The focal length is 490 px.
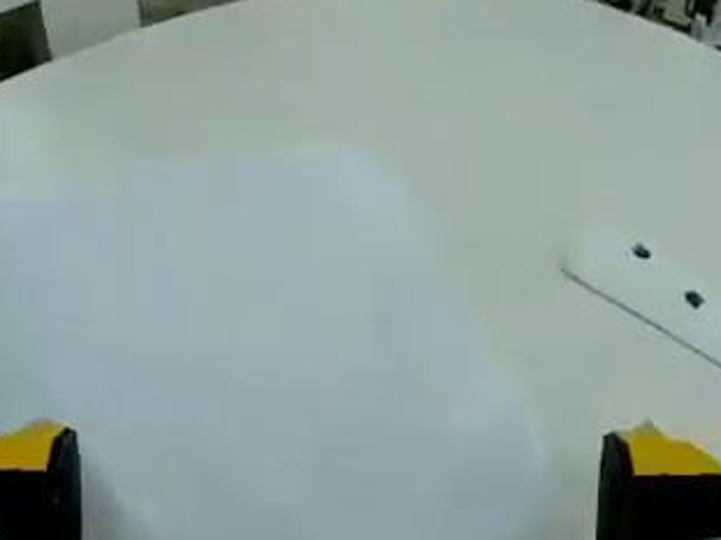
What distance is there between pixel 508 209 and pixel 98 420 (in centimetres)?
18.4

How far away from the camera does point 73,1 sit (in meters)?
1.365

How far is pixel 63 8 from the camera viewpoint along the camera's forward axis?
4.444 ft

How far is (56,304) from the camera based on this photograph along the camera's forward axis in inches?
6.35

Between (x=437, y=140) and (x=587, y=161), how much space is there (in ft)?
0.284

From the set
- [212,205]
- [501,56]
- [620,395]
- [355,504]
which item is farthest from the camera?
[501,56]

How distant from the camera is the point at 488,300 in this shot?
17.4 cm

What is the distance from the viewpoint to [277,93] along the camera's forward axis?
0.292m

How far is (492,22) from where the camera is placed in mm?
435

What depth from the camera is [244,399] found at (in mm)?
142

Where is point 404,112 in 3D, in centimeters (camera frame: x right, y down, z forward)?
(2.6, -9.2, 27.6)

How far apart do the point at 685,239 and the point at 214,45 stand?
1.203 ft

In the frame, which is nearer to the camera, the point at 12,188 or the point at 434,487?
the point at 434,487

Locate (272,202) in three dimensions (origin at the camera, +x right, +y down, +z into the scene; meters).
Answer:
(-0.039, -0.029, 0.210)

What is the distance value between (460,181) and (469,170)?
1.3 cm

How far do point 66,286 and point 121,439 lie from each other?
7.5 cm

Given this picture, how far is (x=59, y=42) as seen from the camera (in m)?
1.416

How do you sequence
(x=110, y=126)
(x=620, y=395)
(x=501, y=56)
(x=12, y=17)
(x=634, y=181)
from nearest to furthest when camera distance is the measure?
(x=620, y=395) < (x=634, y=181) < (x=110, y=126) < (x=501, y=56) < (x=12, y=17)

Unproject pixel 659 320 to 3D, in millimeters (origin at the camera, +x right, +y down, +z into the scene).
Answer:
(117, 23, 166)

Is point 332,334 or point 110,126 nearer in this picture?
point 332,334

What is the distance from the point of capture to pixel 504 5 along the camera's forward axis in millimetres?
496

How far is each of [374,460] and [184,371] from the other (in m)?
0.065
